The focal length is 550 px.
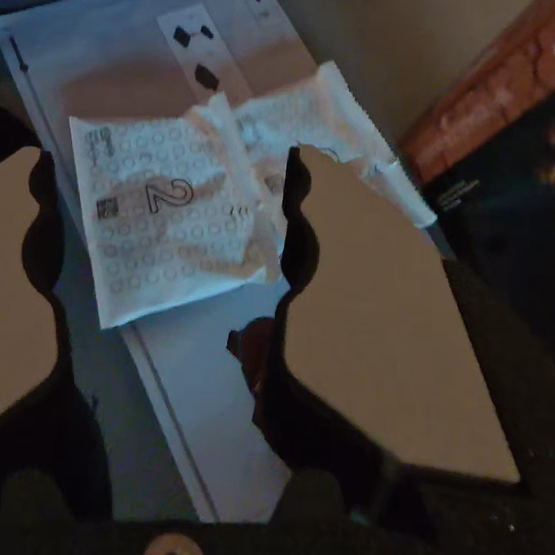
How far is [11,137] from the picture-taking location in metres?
0.256

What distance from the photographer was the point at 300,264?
0.100m

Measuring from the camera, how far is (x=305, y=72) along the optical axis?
0.335 m

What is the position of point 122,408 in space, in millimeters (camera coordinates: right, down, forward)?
(-74, 59, 260)

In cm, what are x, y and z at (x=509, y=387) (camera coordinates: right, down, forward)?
(2.8, 1.3, 8.0)

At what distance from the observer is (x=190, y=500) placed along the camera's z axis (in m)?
0.261

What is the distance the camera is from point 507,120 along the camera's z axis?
26.5 centimetres

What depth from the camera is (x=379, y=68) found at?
0.352m

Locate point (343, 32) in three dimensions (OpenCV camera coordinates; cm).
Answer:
(4.1, -16.2, 35.1)

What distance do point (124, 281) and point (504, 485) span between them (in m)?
0.216

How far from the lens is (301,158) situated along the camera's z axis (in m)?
0.117

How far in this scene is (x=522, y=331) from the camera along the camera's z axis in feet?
0.289

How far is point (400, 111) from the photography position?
1.141 ft
